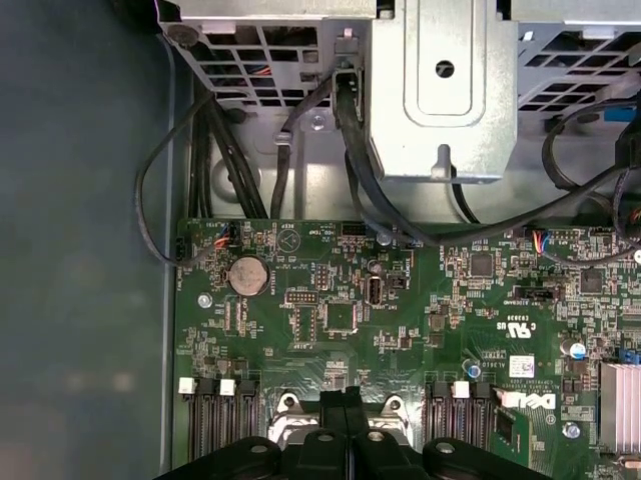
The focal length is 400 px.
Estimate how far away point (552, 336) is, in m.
0.208
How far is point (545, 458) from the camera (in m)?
0.207
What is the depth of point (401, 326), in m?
0.210
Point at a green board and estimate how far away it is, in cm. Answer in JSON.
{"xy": [488, 304], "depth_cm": 20.9}
